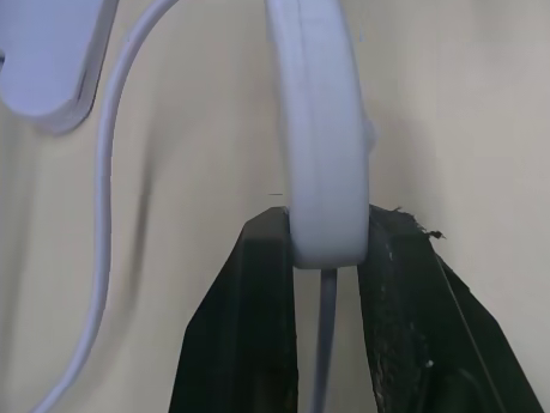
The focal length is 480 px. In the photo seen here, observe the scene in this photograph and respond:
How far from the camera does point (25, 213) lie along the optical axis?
0.161m

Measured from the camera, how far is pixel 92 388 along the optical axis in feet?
0.448

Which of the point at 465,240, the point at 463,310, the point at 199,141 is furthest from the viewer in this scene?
the point at 199,141

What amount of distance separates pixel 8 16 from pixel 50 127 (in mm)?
44

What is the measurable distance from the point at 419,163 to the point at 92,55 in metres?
0.116

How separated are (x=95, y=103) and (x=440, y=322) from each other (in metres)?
0.143

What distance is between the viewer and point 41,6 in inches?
6.51

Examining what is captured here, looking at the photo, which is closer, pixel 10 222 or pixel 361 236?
pixel 361 236

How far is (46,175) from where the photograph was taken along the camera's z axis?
163mm

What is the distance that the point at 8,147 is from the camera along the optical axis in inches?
6.72

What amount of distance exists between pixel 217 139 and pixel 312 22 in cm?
7.5

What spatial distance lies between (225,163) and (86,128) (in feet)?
0.182

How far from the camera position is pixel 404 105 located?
0.135 m

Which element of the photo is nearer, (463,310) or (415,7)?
(463,310)

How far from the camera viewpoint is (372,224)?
0.260 ft

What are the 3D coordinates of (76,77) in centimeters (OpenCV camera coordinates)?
(-6.8, -4.4, 15.8)

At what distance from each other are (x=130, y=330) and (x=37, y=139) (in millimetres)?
80

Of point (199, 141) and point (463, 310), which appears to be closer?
point (463, 310)

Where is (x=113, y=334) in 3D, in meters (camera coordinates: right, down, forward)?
(-0.047, 0.037, 0.140)

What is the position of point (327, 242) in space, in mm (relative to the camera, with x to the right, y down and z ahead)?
(9, 6, 77)

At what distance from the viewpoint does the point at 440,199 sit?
0.125 meters

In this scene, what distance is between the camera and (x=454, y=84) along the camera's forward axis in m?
0.133

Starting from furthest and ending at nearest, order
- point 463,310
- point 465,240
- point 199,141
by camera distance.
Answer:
point 199,141
point 465,240
point 463,310
